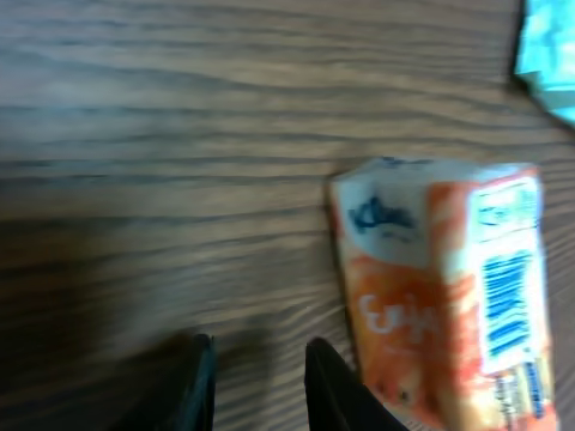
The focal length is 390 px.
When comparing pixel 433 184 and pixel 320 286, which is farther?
pixel 320 286

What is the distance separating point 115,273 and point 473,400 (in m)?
0.09

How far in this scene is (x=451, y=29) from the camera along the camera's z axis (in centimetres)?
16.0

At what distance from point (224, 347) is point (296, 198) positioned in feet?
0.16

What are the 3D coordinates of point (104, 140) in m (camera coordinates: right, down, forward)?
(-0.042, -0.017, 0.086)

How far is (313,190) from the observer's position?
0.12 metres

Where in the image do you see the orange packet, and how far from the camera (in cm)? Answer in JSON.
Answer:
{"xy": [442, 301], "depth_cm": 9.6}

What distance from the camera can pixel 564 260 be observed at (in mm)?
227

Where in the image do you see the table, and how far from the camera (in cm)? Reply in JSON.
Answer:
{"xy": [126, 144], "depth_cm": 8.9}

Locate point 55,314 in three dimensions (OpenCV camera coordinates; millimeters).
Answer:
(-51, 22, 81)

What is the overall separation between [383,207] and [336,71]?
0.05 metres

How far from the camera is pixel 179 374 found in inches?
2.80

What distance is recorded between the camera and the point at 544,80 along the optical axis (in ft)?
0.57

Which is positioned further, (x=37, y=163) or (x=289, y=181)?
(x=289, y=181)

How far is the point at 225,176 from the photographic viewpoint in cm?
10.4

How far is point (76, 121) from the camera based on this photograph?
0.08 m

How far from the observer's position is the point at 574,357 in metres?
0.24

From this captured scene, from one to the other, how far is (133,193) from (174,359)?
0.04m

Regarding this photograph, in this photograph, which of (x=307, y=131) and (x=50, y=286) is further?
(x=307, y=131)
